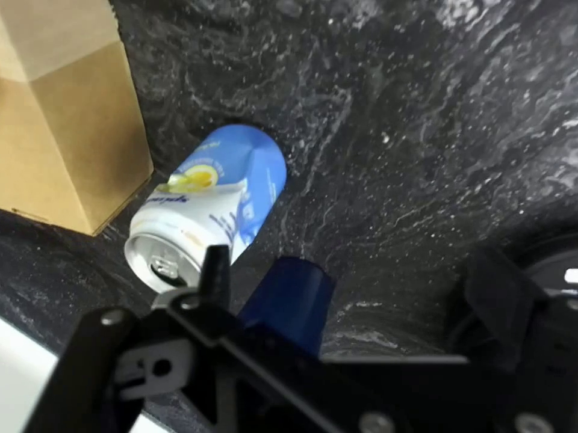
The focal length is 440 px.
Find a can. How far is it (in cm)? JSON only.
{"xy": [205, 209], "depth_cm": 24.2}
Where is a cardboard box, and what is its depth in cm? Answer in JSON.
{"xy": [27, 146], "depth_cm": 28.7}
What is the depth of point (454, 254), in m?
0.309
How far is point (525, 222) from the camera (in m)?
0.273
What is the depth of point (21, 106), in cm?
26.2
